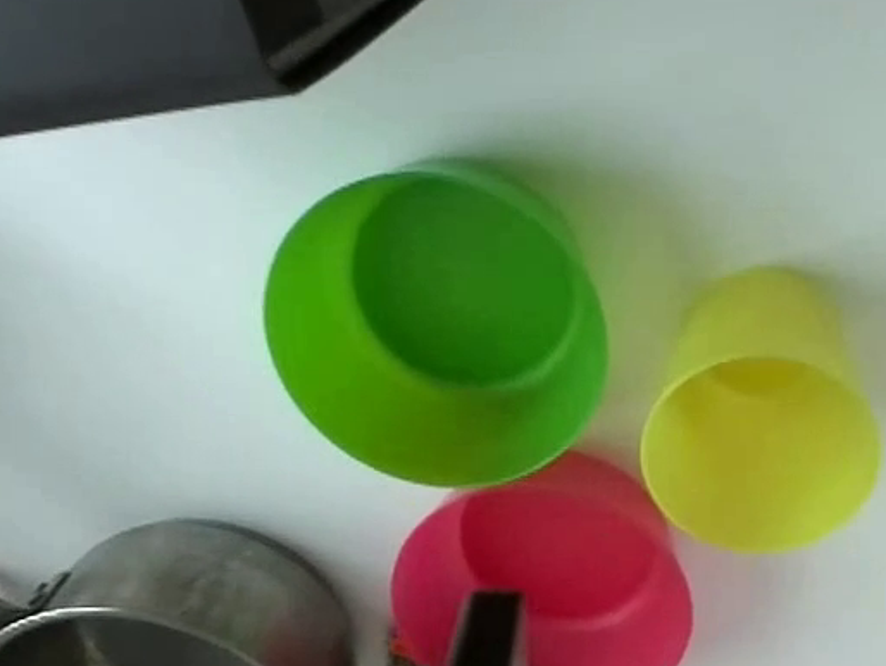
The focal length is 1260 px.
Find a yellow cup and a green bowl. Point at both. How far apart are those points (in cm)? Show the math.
Yellow cup: at (762, 432), depth ≈ 47.4 cm
Green bowl: at (440, 323), depth ≈ 47.8 cm
Offset across the image ≈ 12.8 cm
Depth offset = 47.8 - 47.4 = 0.4 cm
Total distance = sqrt(offset across the image^2 + depth offset^2) = sqrt(12.8^2 + 0.4^2) = 12.8 cm
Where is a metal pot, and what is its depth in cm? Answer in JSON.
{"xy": [259, 604], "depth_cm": 50.2}
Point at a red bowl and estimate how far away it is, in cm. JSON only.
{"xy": [562, 573], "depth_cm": 53.1}
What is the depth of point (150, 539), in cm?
52.4
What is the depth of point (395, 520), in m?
0.531
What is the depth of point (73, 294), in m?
0.485
